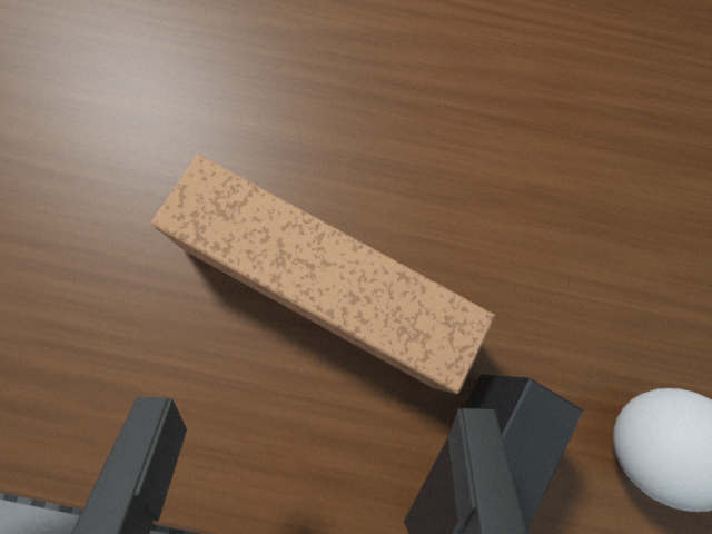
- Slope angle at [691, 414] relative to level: 43°
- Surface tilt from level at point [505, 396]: 90°
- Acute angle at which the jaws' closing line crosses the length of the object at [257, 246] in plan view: 27°
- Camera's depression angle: 78°
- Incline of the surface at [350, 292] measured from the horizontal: 0°
